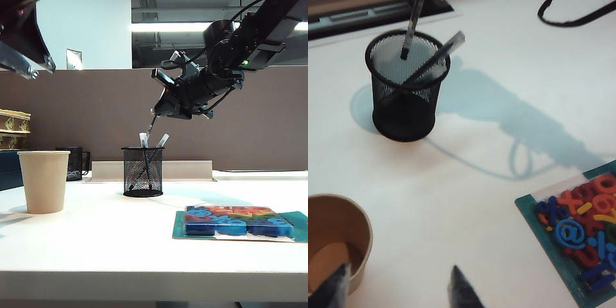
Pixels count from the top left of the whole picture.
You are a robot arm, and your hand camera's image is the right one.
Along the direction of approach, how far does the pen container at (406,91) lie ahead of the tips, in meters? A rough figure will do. About 0.23 m.
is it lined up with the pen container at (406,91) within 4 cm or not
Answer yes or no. Yes.
